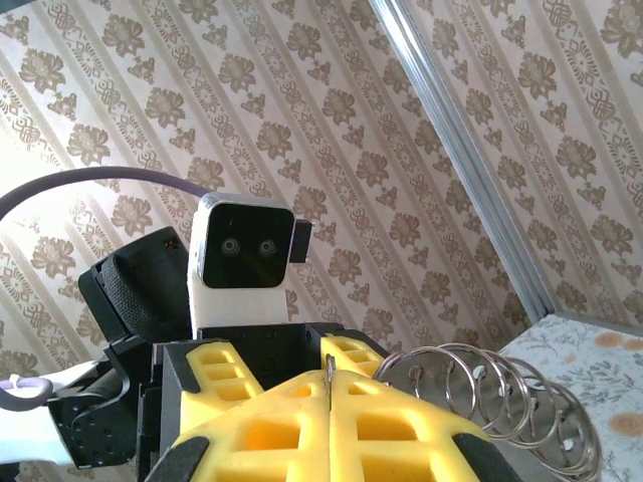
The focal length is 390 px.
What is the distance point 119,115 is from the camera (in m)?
0.667

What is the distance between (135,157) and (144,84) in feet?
0.415

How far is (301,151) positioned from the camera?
29.06 inches

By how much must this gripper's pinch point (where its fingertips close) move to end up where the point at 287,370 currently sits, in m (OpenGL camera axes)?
(-0.019, -0.028, -0.099)

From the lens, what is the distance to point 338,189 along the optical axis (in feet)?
2.474

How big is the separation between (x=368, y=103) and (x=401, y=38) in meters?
0.138

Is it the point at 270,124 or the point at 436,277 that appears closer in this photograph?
the point at 270,124

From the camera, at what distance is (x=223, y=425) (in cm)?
6.7

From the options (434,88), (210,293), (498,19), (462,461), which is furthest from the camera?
(434,88)

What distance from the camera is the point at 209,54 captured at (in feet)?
2.288

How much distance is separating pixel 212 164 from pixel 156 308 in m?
0.510

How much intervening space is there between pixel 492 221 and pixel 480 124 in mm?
200

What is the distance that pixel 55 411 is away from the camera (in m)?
0.259

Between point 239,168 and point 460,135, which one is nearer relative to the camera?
point 239,168

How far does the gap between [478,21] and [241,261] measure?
0.619 m

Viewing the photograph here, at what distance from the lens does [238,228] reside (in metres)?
0.181

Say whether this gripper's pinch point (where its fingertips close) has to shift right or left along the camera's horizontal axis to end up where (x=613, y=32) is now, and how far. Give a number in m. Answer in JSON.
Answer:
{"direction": "right", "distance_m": 0.338}

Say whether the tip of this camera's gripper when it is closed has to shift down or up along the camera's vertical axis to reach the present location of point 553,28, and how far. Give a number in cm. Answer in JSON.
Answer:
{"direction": "up", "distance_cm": 31.7}

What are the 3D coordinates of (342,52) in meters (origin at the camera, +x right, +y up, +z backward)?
(0.034, 0.361, -0.751)

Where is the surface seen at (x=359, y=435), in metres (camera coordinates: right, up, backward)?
(0.006, -0.033, -0.067)

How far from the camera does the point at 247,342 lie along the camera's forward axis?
0.602 feet

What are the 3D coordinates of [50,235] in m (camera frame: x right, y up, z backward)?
(-0.456, 0.009, -0.647)

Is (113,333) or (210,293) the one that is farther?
(113,333)

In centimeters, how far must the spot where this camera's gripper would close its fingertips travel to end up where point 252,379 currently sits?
5.1

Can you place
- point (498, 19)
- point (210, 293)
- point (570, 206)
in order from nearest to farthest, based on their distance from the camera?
point (210, 293)
point (498, 19)
point (570, 206)

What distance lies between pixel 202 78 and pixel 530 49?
1.749 feet

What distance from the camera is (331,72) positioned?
29.40 inches
